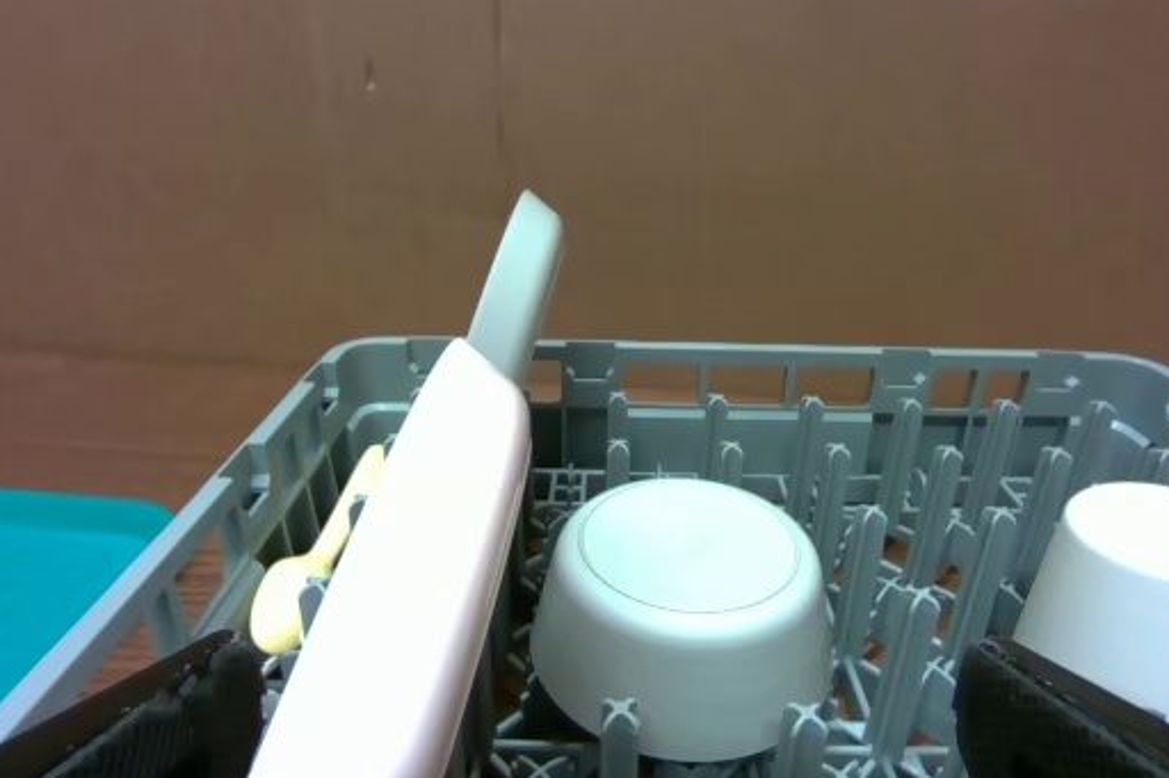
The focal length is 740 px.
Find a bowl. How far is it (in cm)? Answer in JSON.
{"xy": [683, 623], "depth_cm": 23.8}
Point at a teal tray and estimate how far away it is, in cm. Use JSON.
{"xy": [3, 557], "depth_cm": 40.4}
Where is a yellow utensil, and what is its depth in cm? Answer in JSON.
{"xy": [277, 626], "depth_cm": 30.7}
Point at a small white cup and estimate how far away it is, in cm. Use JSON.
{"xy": [1149, 601], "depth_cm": 22.6}
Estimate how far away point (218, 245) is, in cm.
63.3
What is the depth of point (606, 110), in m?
0.56
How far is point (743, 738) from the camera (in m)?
0.24
